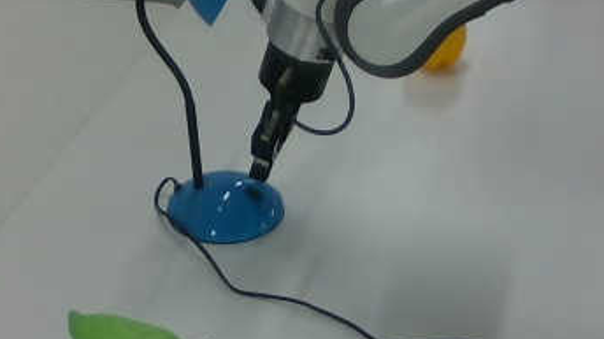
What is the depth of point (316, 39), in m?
1.075
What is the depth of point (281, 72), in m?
1.114
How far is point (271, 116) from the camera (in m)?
1.143
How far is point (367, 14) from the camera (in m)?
0.946
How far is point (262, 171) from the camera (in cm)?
121.6
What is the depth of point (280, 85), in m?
1.122
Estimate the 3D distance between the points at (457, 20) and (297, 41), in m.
0.195
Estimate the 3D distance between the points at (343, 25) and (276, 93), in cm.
16.9
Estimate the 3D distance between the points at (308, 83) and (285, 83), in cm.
2.4
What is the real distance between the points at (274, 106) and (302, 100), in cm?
3.0
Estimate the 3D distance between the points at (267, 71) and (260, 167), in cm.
12.9
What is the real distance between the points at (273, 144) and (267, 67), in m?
0.081
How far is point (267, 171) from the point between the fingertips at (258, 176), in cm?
2.0
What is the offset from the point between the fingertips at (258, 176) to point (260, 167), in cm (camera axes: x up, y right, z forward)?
0.8, 0.1, -2.5
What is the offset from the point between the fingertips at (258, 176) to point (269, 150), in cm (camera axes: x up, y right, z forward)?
2.2, 0.8, -9.0
